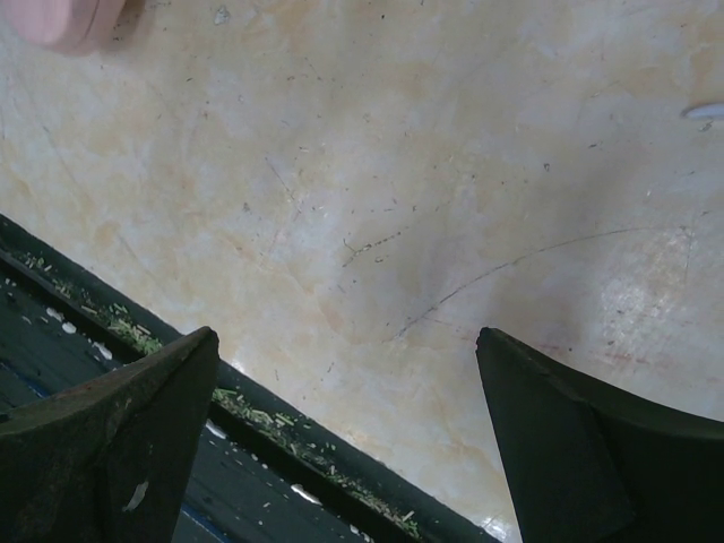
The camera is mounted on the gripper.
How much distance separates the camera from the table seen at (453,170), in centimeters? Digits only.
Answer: 18.1
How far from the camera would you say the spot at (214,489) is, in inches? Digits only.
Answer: 10.3
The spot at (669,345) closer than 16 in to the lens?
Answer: yes
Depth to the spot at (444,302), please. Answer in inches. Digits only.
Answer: 7.5
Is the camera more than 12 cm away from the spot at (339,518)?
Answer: yes
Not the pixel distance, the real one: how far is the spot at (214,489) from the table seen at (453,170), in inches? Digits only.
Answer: 8.9
